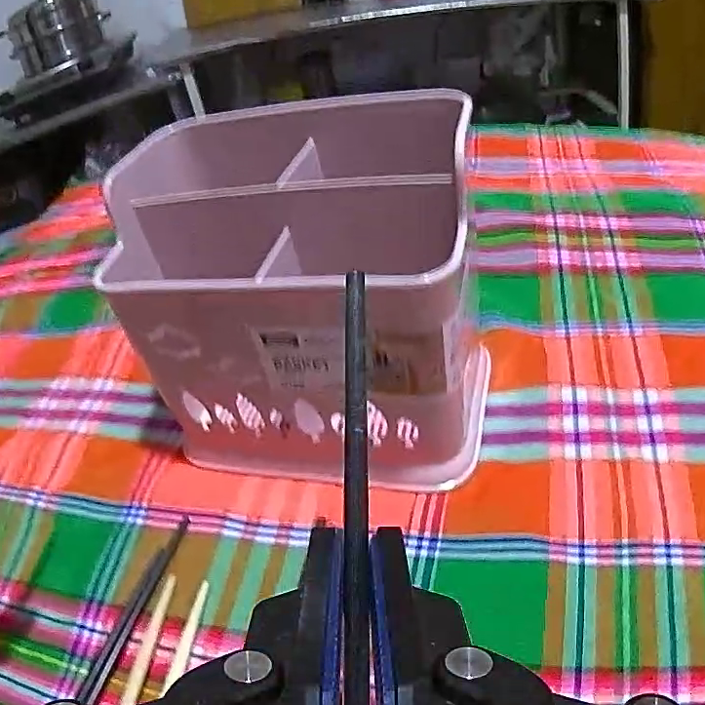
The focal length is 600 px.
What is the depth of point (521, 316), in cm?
32.3
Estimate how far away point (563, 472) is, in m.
0.247
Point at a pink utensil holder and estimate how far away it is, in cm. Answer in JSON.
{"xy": [295, 318], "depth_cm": 20.7}
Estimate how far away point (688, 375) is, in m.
0.265
